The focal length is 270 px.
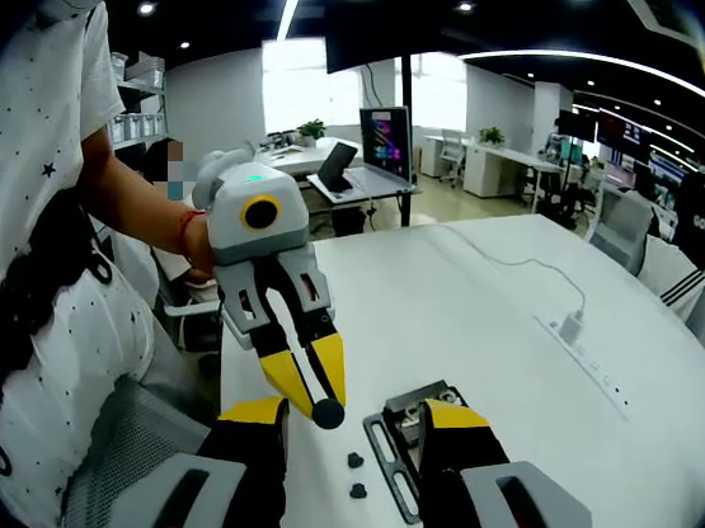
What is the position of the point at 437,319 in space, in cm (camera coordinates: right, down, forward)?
(15.1, 9.7, 45.4)

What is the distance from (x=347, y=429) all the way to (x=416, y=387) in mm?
112

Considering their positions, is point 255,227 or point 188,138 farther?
point 188,138

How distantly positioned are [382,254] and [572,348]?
478mm

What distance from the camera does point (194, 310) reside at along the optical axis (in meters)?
0.733

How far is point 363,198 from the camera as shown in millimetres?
731

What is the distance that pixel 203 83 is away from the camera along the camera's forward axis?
295.9cm

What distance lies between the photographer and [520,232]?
2.554 feet

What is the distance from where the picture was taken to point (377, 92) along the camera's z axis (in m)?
3.742

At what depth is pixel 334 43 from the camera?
2.622ft

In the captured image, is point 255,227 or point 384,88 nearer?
point 255,227

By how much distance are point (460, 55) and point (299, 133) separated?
3542 mm

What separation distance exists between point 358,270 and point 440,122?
4.624 meters

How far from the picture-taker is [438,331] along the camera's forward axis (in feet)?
1.404

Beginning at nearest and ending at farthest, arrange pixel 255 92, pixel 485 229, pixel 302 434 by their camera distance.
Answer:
pixel 302 434 < pixel 485 229 < pixel 255 92

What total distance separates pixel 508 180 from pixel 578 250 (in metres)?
3.246

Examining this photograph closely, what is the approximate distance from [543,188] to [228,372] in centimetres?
410.4

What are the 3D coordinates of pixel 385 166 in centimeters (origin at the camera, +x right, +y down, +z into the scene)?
(11.2, -32.8, 86.5)

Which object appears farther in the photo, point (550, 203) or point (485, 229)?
point (550, 203)

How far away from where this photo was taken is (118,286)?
19.4cm

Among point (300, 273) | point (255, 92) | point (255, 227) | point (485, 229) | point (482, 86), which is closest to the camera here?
point (255, 227)

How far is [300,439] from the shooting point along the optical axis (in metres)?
0.272

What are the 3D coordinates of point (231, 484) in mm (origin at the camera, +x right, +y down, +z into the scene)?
(-30, 55, 45)
